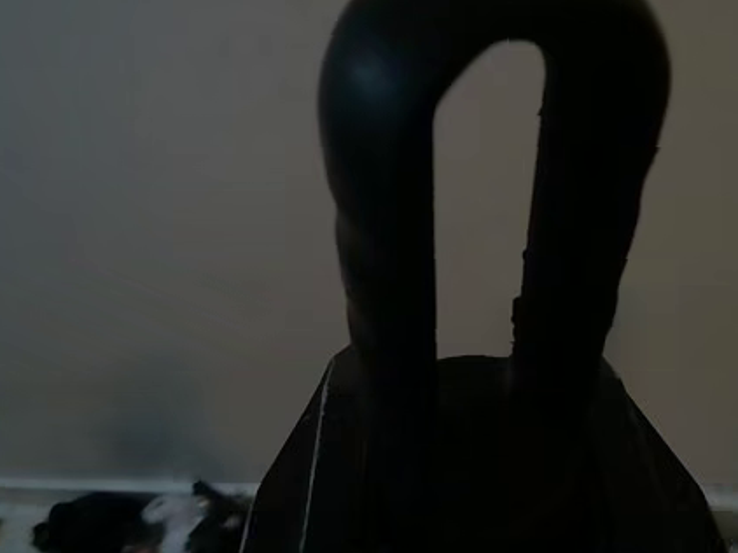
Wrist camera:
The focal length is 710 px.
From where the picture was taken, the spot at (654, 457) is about 3 inches away.
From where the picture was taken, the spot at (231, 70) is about 14 inches away.
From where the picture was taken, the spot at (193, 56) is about 14 inches away.
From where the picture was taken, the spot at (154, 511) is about 40 inches away.
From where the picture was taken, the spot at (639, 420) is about 3 inches away.
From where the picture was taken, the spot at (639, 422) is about 3 inches away.
